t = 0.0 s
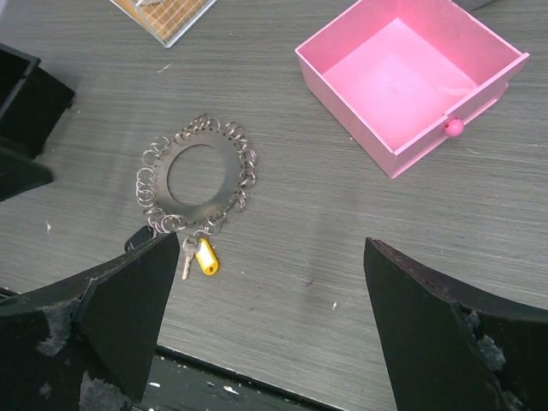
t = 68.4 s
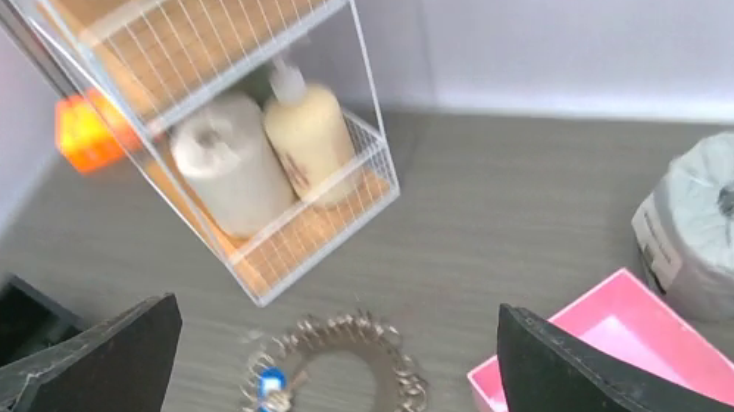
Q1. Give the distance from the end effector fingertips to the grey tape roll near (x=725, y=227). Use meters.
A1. 0.363

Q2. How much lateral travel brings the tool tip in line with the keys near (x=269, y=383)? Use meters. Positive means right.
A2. -0.068

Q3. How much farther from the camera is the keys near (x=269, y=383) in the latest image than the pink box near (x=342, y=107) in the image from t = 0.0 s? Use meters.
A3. 0.186

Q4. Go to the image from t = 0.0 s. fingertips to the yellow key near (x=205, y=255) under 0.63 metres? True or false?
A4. true

